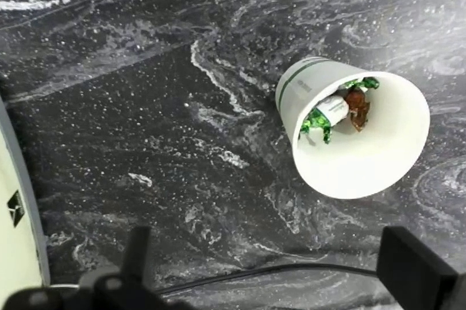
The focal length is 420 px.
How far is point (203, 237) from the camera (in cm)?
42.9
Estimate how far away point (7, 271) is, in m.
0.339
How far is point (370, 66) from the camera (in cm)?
35.2
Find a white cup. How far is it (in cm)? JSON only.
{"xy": [349, 168], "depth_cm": 28.8}
